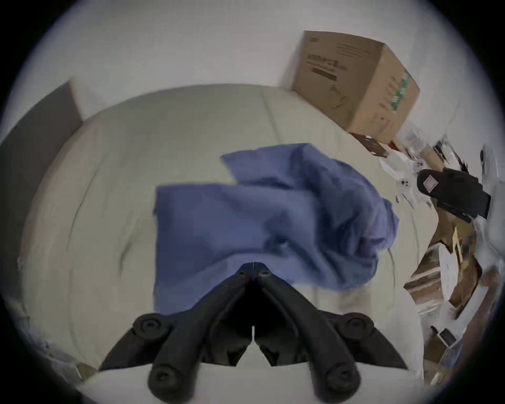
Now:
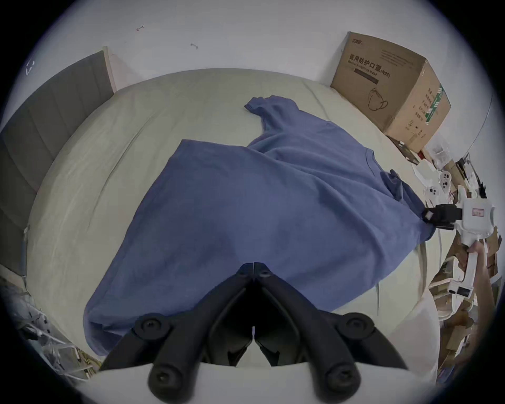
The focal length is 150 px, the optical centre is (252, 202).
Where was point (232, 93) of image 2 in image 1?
[179, 116]
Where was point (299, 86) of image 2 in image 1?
[254, 95]
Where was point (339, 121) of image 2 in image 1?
[289, 127]
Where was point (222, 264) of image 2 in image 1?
[152, 288]
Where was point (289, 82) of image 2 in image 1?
[245, 93]
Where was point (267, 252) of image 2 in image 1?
[185, 279]
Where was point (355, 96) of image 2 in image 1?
[316, 96]
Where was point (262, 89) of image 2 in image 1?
[212, 106]
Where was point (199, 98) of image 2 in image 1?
[149, 126]
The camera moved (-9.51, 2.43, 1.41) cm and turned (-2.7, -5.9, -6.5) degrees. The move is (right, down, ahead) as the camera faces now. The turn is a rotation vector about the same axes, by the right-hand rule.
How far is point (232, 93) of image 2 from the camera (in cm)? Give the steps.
Match in image 1: (179, 116)
Lens distortion: too large to triangulate
Estimated depth ≈ 38.9 cm
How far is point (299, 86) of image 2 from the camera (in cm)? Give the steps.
Match in image 1: (254, 95)
Lens distortion: too large to triangulate
Estimated depth ≈ 55.2 cm
